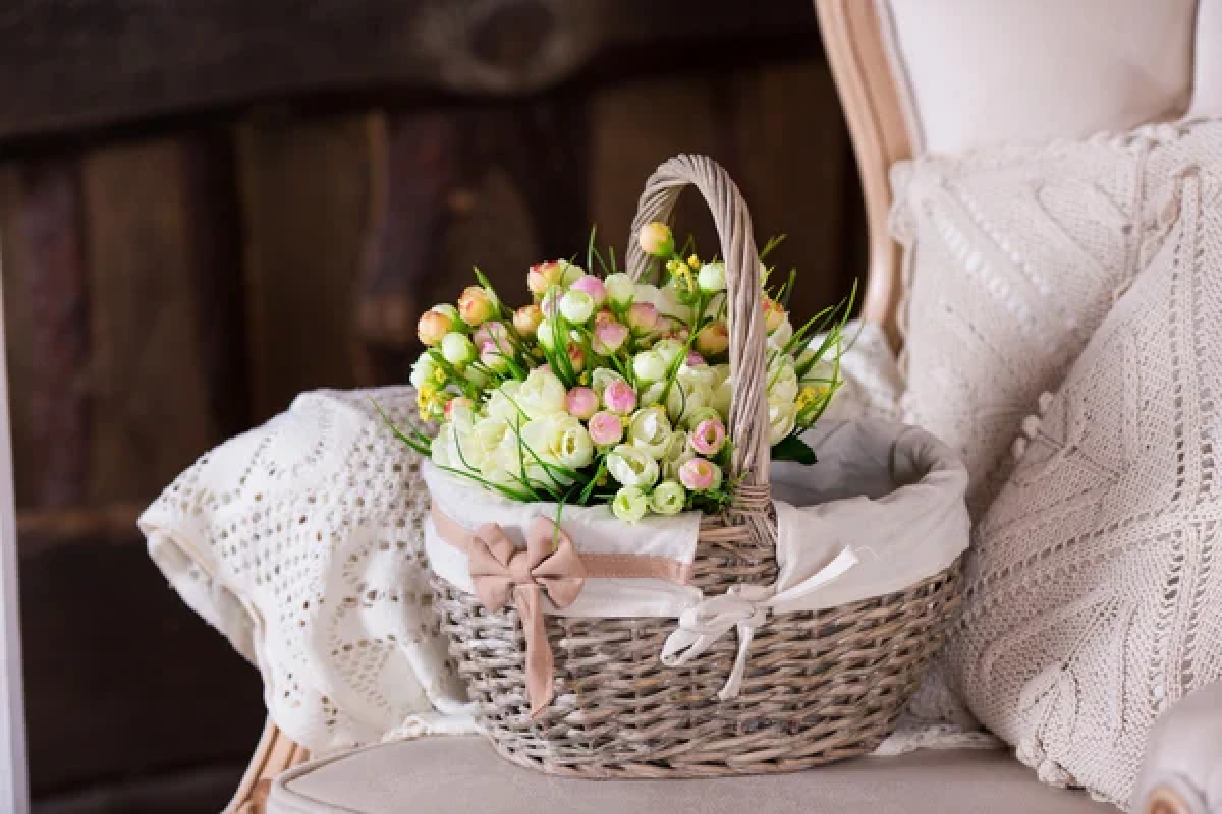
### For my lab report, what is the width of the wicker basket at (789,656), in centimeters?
30.8 cm

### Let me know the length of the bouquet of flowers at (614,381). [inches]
10.1 in

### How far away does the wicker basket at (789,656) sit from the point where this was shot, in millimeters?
1280 mm

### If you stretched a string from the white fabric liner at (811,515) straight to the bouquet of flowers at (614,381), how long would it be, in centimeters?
14.3 cm

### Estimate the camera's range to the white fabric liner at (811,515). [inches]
49.3 in

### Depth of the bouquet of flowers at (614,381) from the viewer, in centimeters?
125.5 cm

